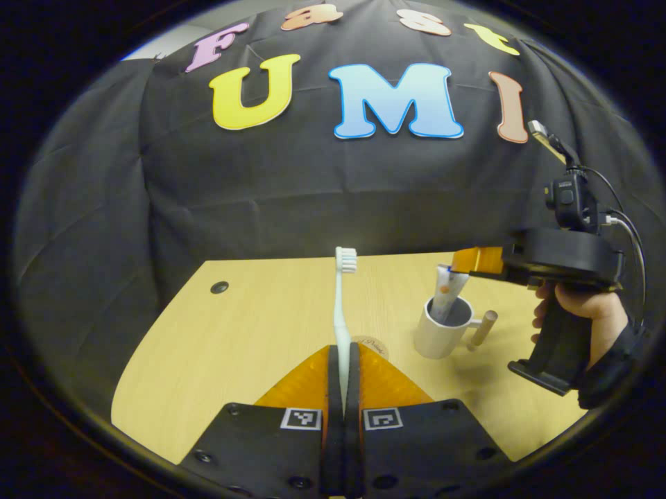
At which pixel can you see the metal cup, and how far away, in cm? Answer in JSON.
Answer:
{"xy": [442, 331], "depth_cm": 26.2}

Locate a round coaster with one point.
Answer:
[374,344]

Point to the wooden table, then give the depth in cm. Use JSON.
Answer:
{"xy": [232, 333], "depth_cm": 38.0}

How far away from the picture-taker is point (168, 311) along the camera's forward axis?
0.417 m

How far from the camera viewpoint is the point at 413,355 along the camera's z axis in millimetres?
317

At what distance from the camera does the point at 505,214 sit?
2.077ft

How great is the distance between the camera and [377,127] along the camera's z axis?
0.597 meters

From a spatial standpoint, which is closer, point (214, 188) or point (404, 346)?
point (404, 346)

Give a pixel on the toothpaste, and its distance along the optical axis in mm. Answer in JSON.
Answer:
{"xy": [449, 291], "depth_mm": 246}

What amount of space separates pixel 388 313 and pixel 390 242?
0.376 metres

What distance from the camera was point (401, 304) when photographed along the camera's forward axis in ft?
1.440

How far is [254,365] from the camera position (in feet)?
1.031

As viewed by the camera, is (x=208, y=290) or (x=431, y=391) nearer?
(x=431, y=391)

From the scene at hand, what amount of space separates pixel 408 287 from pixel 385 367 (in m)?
0.420

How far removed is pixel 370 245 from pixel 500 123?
0.743m

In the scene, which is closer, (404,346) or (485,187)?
(404,346)

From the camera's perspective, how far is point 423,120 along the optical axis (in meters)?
0.561

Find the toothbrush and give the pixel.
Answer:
(340, 305)

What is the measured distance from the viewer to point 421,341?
30.6 cm

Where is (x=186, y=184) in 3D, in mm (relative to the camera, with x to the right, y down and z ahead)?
(-579, -289, 688)

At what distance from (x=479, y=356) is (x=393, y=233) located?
52.8cm

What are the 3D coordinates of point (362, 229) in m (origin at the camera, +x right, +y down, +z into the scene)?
(0.099, -0.079, 0.735)
